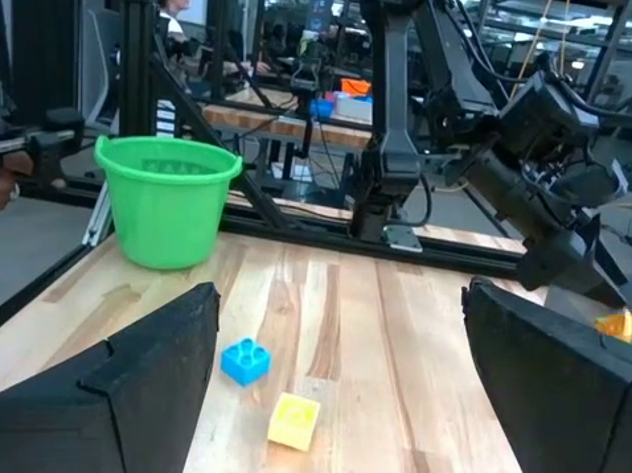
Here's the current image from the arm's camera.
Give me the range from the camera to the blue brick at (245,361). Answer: I'd say 37.5 cm.
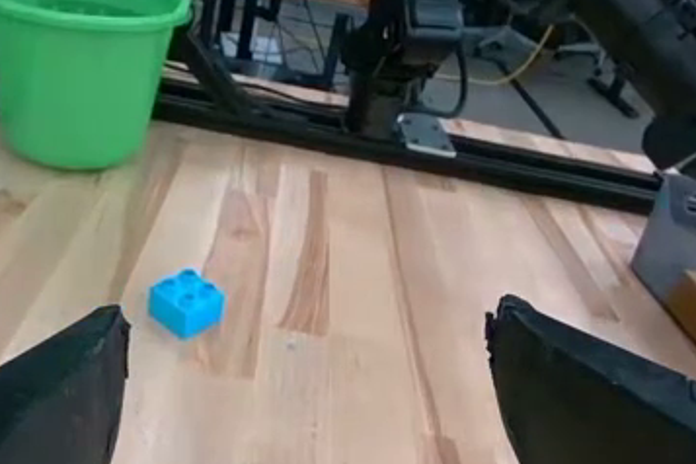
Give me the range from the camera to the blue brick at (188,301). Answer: I'd say 36.5 cm.
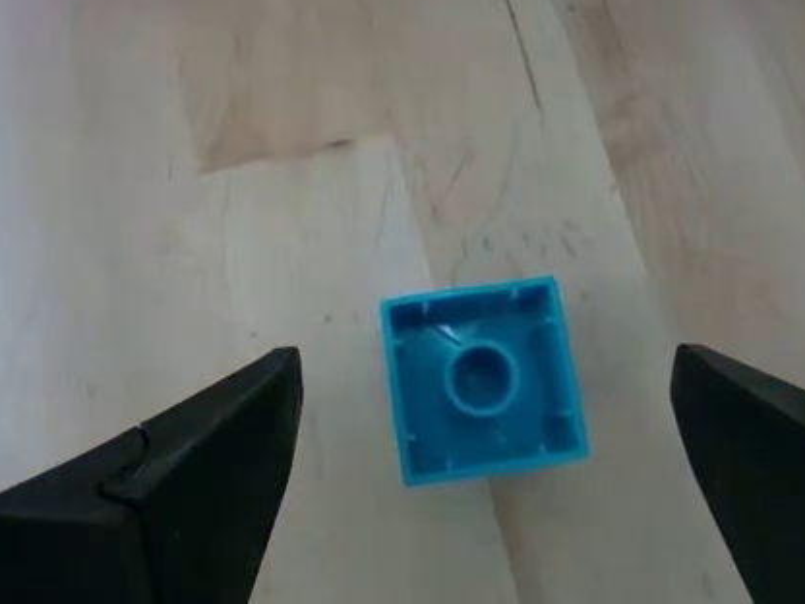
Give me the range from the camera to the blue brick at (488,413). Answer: I'd say 10.6 cm.
